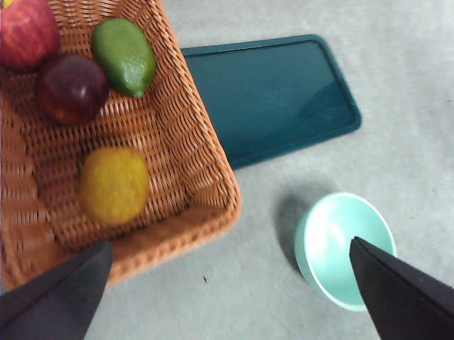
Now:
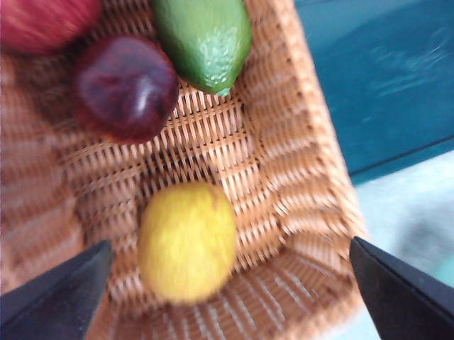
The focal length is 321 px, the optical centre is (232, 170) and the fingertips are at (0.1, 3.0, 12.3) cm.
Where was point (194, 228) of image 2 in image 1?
[117, 166]
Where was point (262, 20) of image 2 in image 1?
[162, 56]
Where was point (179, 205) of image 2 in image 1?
[107, 153]
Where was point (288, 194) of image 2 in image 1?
[189, 165]
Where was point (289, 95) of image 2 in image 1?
[181, 97]
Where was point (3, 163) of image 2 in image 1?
out of view
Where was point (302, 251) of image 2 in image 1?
[200, 203]
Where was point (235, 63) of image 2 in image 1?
[145, 75]
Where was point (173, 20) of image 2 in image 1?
[104, 49]
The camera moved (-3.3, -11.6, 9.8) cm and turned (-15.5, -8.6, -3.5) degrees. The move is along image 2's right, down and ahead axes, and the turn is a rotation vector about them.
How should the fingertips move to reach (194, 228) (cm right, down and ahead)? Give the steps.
Same point in image 1: (117, 166)
Lens distortion: small
Without the rotation = (117, 166) rotated by (15.5, 8.6, 3.5) degrees = (169, 73)
Disparity in y = 73 − 228 = -155 px
Pixels from centre = 73 − 170 = -97 px
Depth = (focal length × move down − pixels from centre × move ahead) / disparity = (321 × (-11.6) − (-97) × 9.8) / (-155) = (-3723.6 − (-950.6)) / (-155) = -2773 / (-155) = 17.9 cm
Right of the camera = (x − centre x) × depth / focal length = (194 − 232) × 17.9 / 321 = -2.1 cm
Down from the camera = (y − centre y) × depth / focal length = (228 − 170) × 17.9 / 321 = 3.2 cm
Offset = (right, down, depth) − fingertips = (-2.1, 3.2, 17.9) − (0.1, 3.0, 12.3) = (-2.2, 0.2, 5.6) cm
Between the fingers? no
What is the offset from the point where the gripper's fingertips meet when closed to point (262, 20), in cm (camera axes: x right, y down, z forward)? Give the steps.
Same point in image 1: (162, 56)
Lens distortion: small
Without the rotation = (162, 56) rotated by (15.5, 8.6, 3.5) degrees = (216, -55)
Disparity in y = -55 − 20 = -75 px
Pixels from centre = -55 − 170 = -225 px
Depth = (focal length × move down − pixels from centre × move ahead) / disparity = (321 × (-11.6) − (-225) × 9.8) / (-75) = (-3723.6 − (-2205)) / (-75) = -1518.6 / (-75) = 20.2 cm
Right of the camera = (x − centre x) × depth / focal length = (262 − 232) × 20.2 / 321 = 1.9 cm
Down from the camera = (y − centre y) × depth / focal length = (20 − 170) × 20.2 / 321 = -9.4 cm
Offset = (right, down, depth) − fingertips = (1.9, -9.4, 20.2) − (0.1, 3.0, 12.3) = (1.8, -12.4, 7.9) cm
Between the fingers? no
